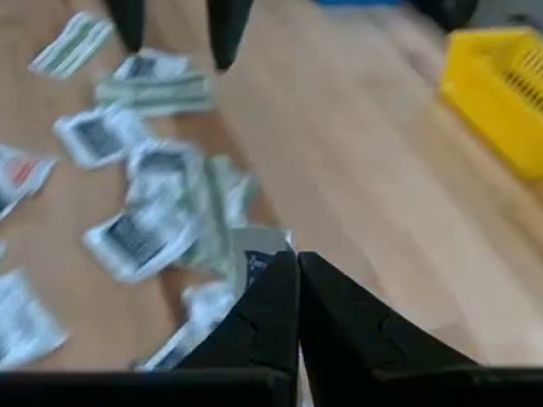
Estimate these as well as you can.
depth excess of the point at 499,6 over the point at 36,290 - 259 cm
the point at 515,174 z-depth - 41 cm
depth reading for the point at 237,162 - 34 cm
sensor-to-point at 446,219 distance - 35 cm
depth difference (the point at 403,89 farther than the point at 500,360) - 17 cm
the point at 446,219 / the point at 515,174 distance - 11 cm
